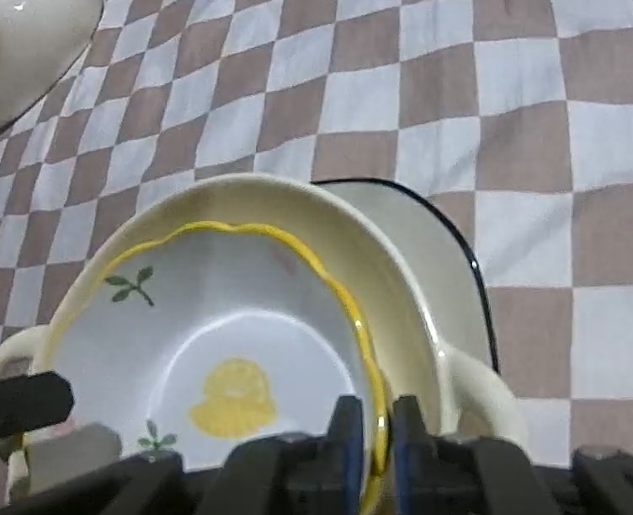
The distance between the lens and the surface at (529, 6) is 27cm.
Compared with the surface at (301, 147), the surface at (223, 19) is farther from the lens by 8cm.
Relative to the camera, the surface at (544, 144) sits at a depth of 24cm.
